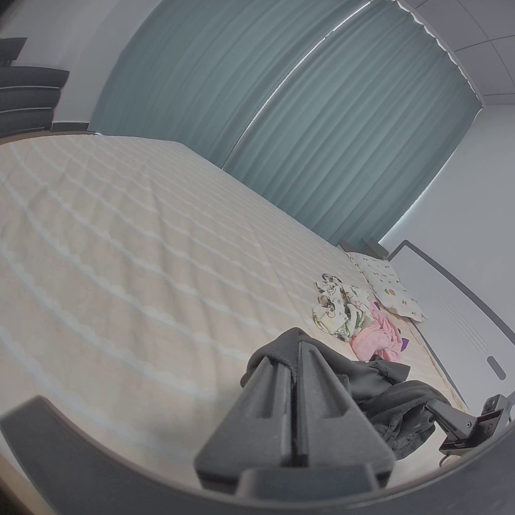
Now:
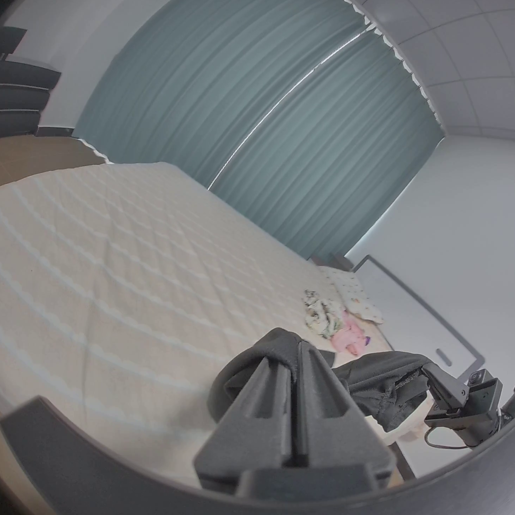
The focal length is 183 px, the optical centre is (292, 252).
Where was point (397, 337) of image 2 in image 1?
[440, 341]
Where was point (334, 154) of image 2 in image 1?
[360, 125]
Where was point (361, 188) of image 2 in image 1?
[394, 164]
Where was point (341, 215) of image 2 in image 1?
[373, 195]
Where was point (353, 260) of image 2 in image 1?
[389, 247]
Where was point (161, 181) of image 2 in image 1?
[155, 150]
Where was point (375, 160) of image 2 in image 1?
[408, 132]
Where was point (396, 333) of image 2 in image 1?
[438, 336]
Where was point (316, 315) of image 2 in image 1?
[330, 305]
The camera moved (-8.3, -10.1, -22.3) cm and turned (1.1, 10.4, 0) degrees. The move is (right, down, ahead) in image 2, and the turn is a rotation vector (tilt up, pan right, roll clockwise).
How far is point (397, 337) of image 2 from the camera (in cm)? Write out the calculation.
In image 1: (440, 341)
Lens distortion: too large to triangulate
Depth ≈ 122.9 cm
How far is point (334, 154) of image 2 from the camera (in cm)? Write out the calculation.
In image 1: (360, 125)
Lens distortion: too large to triangulate
Depth ≈ 167.0 cm
